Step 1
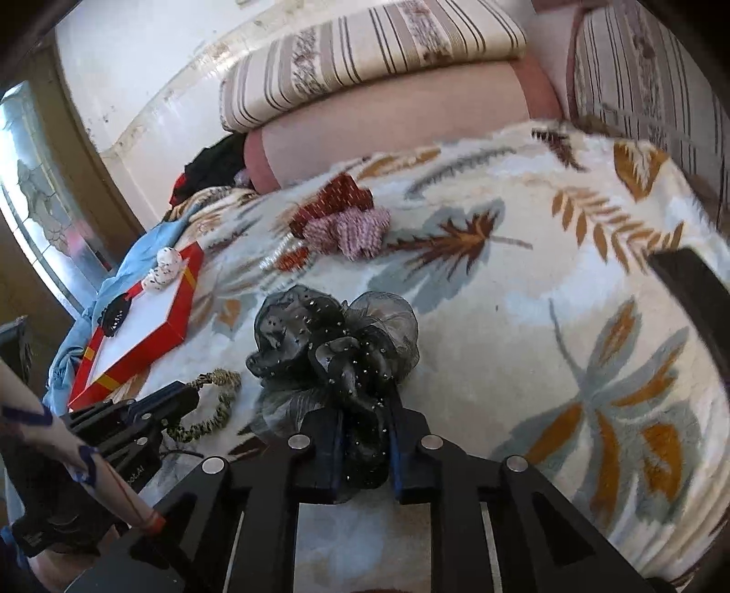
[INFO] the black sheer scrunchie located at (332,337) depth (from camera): 12.1 cm
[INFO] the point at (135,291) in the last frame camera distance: 42.0 cm
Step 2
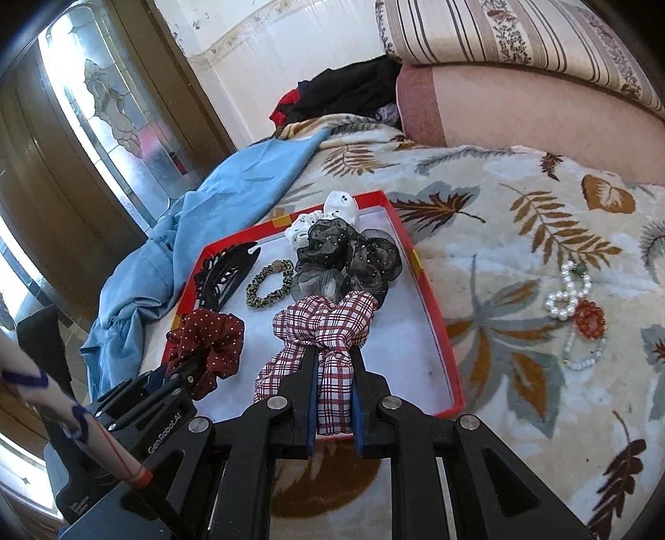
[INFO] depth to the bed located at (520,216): 22.9 cm
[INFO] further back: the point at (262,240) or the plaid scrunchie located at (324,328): the point at (262,240)
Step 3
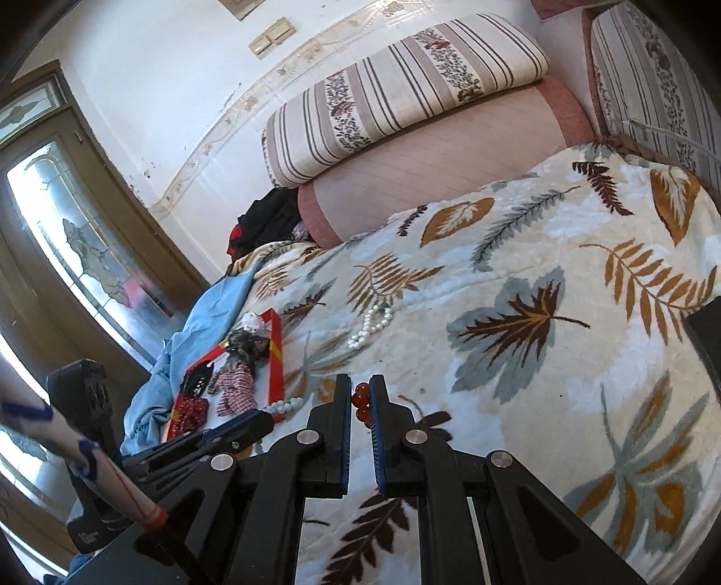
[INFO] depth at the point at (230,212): 110.9 cm
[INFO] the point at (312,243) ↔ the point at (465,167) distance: 47.7 cm
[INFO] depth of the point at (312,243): 79.5 cm
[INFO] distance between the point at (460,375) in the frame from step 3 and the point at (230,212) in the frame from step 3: 121.0 cm
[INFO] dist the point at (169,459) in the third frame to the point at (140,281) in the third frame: 128.0 cm
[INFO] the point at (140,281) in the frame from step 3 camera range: 102.8 cm
